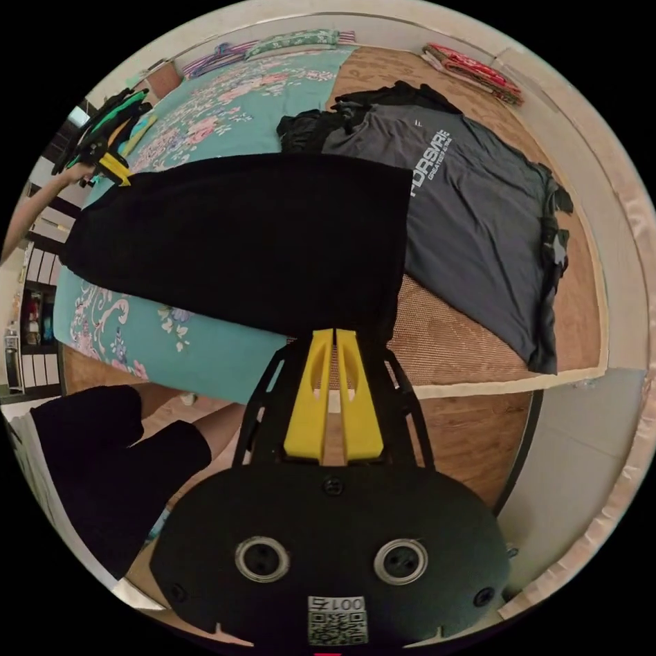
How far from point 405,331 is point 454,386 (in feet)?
0.43

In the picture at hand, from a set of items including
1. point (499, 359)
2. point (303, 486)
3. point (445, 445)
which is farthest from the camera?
point (445, 445)

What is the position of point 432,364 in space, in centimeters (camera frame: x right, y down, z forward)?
(16.1, 5.5, 27.1)

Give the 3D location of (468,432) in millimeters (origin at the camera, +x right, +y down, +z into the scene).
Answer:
(921, 675, 953)

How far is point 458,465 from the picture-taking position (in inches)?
36.75

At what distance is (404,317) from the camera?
0.936ft

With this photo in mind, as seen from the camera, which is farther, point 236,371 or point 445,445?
point 445,445

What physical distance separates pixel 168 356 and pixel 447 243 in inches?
22.04

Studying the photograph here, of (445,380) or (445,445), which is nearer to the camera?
(445,380)

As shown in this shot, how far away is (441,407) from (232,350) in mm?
1164

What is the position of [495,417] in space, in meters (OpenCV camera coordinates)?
(1.173, 0.616, 0.953)

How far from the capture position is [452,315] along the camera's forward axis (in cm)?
28.3

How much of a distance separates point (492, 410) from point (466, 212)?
1331 mm

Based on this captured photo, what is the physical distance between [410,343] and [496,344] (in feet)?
0.59

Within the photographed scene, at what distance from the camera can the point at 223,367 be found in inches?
11.28

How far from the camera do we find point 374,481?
4.4cm

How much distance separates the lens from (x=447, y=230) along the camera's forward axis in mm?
302

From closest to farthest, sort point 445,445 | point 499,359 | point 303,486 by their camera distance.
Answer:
point 303,486
point 499,359
point 445,445

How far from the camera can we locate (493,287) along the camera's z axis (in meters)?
0.29

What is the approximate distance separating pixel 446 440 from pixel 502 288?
1.11 m

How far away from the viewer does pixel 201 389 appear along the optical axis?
11.39 inches

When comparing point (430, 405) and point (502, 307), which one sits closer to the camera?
point (502, 307)

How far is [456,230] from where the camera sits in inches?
11.84
